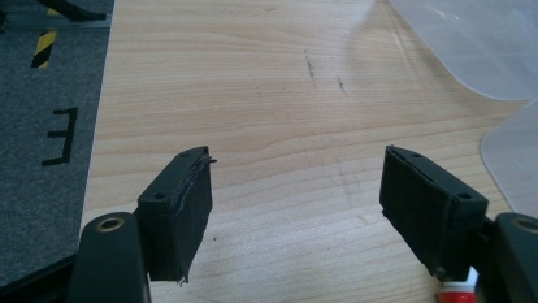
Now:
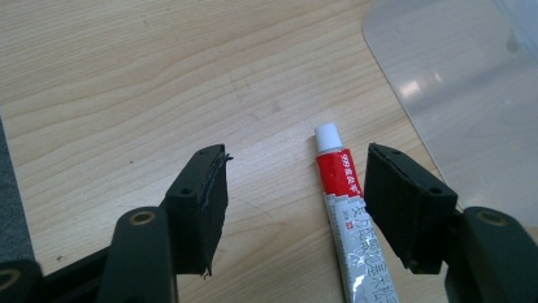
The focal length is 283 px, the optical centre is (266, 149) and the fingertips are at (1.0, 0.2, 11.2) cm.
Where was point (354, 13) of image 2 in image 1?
[470, 134]
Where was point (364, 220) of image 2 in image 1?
out of view
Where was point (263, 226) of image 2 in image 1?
out of view
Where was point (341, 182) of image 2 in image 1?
out of view
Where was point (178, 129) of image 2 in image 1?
[276, 213]
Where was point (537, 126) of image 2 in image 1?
out of view
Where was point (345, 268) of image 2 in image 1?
out of view
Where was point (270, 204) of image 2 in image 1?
out of view
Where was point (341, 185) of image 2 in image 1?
out of view
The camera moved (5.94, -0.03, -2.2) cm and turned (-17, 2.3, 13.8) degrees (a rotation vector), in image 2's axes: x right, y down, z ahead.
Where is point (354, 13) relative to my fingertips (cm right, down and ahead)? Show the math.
Same point in image 1: (470, 134)
Lens distortion: small
Corrected for the turn = (470, 134) rotated by (17, -2.3, -13.8) degrees = (450, -3)
Parallax in x = 450 − 354 = 96 px
Pixels from centre = 450 − 266 = 184 px
Depth = (focal length × move right − pixels from centre × move ahead) / parallax = (283 × 5.94 − 184 × (-2.2)) / 96 = (1681.02 − (-404.8)) / 96 = 2085.82 / 96 = 21.7 cm
Right of the camera = (x − centre x) × depth / focal length = (354 − 266) × 21.7 / 283 = 6.7 cm
Down from the camera = (y − centre y) × depth / focal length = (13 − 149) × 21.7 / 283 = -10.4 cm
Offset = (right, down, depth) − fingertips = (6.7, -10.4, 21.7) − (1.0, 0.2, 11.2) = (5.7, -10.6, 10.5) cm
If I closed now, would that point be between the fingertips? no
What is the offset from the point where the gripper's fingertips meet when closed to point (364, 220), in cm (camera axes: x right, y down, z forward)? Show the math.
Same point in image 1: out of view, so can't triangulate
Depth by eye ≈ 15.9 cm
Right of the camera = (x − centre x) × depth / focal length = (364 − 266) × 15.9 / 283 = 5.5 cm
Down from the camera = (y − centre y) × depth / focal length = (220 − 149) × 15.9 / 283 = 4.0 cm
Offset = (right, down, depth) − fingertips = (5.5, 4.0, 15.9) − (1.0, 0.2, 11.2) = (4.5, 3.8, 4.7) cm
If I closed now, would that point be between the fingertips? no
